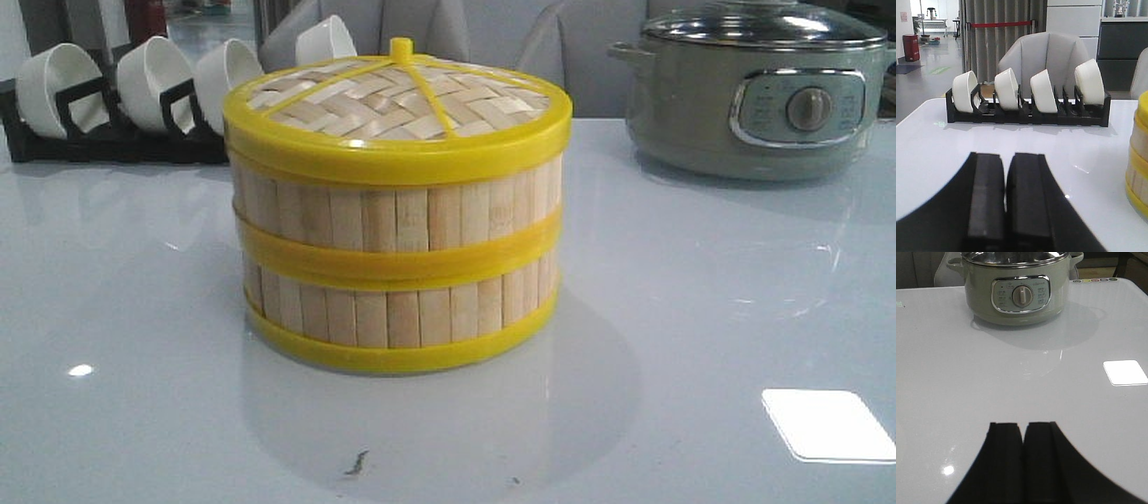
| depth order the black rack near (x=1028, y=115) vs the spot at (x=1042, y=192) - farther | The black rack near (x=1028, y=115) |
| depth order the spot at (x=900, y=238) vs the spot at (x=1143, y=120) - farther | The spot at (x=1143, y=120) |
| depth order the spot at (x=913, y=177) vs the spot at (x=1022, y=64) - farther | The spot at (x=1022, y=64) |
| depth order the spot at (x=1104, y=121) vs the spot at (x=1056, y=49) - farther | The spot at (x=1056, y=49) |
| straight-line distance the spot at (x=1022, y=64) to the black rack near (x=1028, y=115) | 0.89 metres |
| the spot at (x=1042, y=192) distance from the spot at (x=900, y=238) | 0.04 metres |
